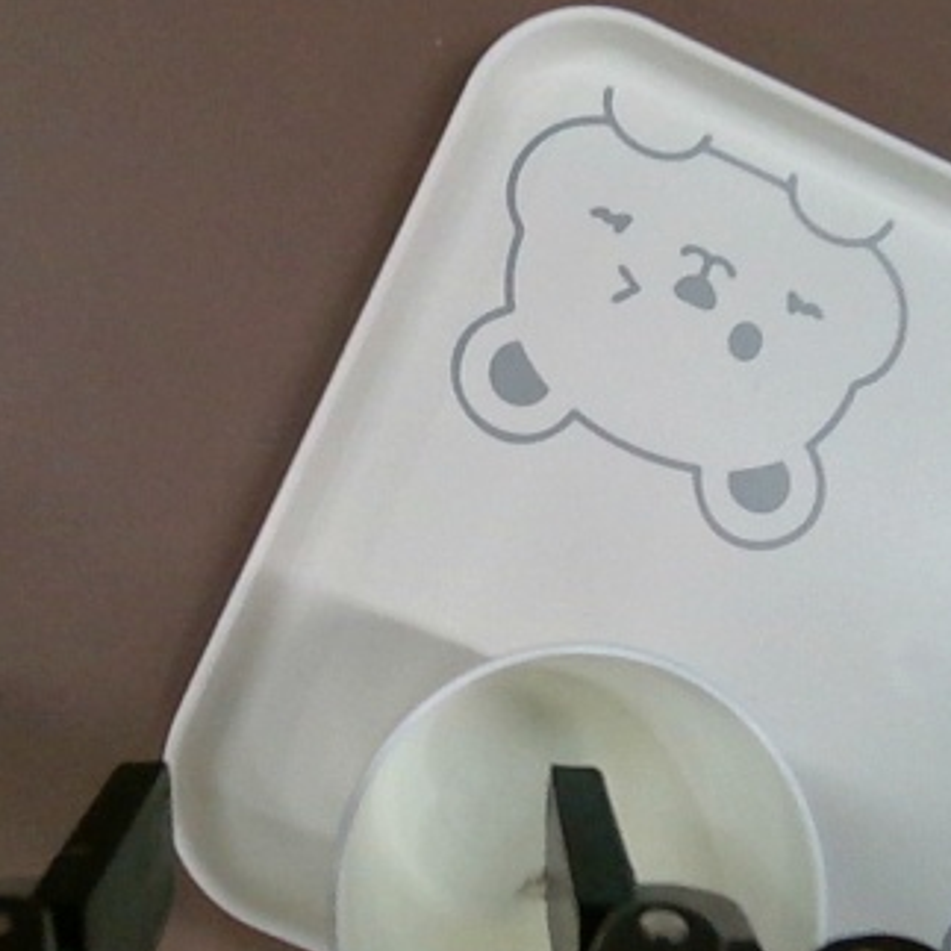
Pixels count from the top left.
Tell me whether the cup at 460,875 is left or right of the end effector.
Right.
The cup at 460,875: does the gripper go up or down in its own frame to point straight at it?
Down.
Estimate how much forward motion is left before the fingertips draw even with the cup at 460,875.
~2.8 in.
